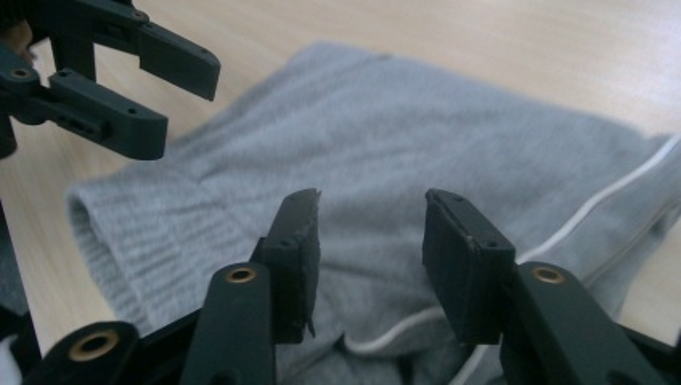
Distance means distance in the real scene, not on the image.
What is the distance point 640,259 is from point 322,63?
20.6 cm

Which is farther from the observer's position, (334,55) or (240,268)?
(334,55)

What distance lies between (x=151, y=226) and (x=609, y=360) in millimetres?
195

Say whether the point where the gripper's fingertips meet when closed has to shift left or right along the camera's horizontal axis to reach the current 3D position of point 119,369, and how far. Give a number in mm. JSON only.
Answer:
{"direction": "left", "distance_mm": 40}

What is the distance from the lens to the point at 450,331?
0.11 metres

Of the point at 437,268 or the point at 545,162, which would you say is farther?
the point at 545,162

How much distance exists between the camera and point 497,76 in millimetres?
219

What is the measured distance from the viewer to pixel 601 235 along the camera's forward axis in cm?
12.8

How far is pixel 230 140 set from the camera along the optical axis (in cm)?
21.9

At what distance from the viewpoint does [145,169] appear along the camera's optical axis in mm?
217

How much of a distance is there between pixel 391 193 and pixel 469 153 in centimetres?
4.7

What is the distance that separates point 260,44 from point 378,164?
0.563ft

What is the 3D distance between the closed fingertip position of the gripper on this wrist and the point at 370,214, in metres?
0.05

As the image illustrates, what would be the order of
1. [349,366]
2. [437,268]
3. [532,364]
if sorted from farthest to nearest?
1. [349,366]
2. [437,268]
3. [532,364]

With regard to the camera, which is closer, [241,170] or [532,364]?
[532,364]

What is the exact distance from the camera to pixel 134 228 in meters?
0.18

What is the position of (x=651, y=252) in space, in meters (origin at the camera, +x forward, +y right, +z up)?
(0.141, 0.127, -0.025)

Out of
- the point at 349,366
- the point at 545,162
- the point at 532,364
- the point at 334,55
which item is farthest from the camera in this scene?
the point at 334,55

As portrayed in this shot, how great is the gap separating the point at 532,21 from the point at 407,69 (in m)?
0.10

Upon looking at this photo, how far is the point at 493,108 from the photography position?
7.71 inches

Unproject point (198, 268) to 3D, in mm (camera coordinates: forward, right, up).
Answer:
(169, -69, -37)

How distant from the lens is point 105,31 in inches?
6.66

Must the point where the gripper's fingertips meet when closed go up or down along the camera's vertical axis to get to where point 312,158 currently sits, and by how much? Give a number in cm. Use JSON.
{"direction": "up", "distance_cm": 2.6}

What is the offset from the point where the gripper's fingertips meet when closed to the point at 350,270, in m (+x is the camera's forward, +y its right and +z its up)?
(0.034, -0.004, -0.026)

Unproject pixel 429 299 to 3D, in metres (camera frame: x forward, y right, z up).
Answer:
(0.126, 0.033, -0.039)

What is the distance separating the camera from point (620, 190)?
148mm

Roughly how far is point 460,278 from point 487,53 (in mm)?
204
